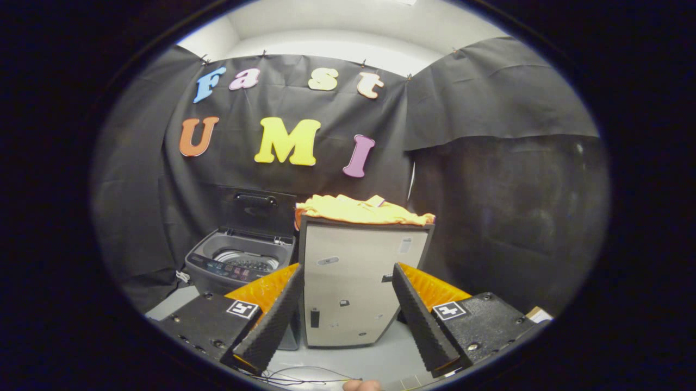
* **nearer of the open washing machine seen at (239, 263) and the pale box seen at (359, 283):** pale box
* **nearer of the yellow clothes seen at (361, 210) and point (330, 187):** yellow clothes seen at (361, 210)
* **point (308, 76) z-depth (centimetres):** 86.8
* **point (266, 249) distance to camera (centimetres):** 64.6
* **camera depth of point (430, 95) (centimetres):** 80.1
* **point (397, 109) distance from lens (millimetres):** 1067
